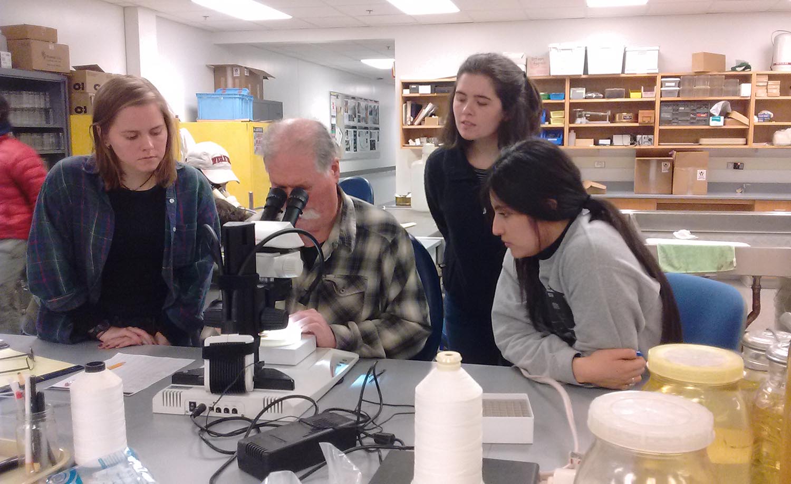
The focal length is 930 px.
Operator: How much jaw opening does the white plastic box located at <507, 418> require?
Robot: About 0.12 metres
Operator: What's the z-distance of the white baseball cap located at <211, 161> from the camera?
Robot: About 3.82 metres
